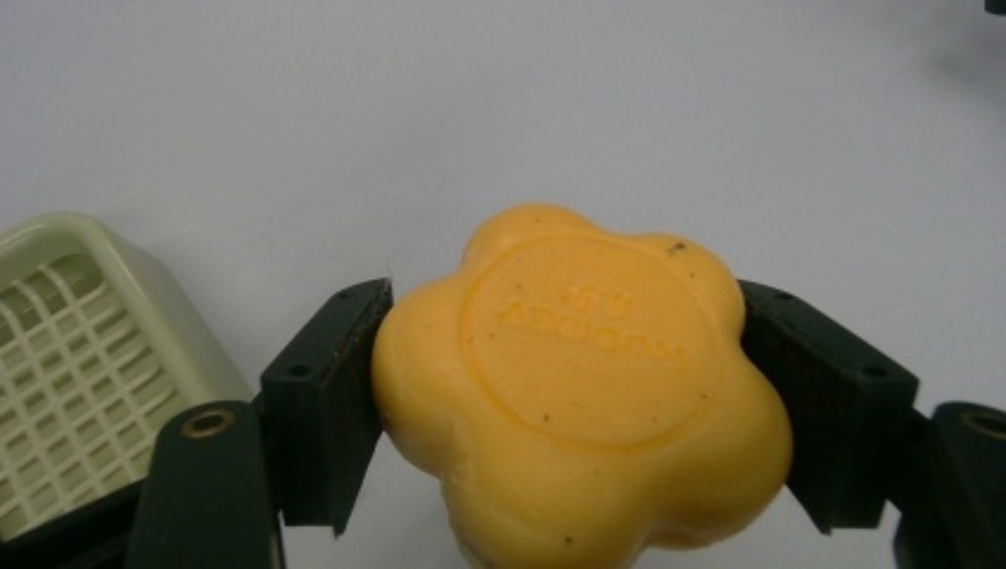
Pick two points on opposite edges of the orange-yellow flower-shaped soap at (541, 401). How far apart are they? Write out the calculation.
Real size ≈ 5.5 cm
Edge pixels: (404, 453), (741, 326)
Size in the image = √((741 − 404)² + (453 − 326)²) = 360 px
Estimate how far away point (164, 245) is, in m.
0.203
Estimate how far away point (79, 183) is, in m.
0.215
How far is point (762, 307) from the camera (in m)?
0.083
